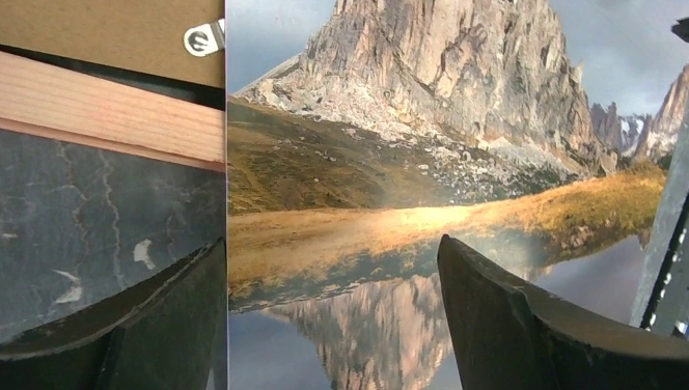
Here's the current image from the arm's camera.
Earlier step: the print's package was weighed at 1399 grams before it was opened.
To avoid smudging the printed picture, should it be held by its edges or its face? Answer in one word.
Edges

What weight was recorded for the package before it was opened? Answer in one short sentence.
The package weighed 1399 grams.

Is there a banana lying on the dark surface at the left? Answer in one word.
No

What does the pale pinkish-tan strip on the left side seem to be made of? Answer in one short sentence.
It seems to be made of wood.

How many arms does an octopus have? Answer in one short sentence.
An octopus has eight arms.

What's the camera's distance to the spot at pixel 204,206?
Approx. 6.2 inches

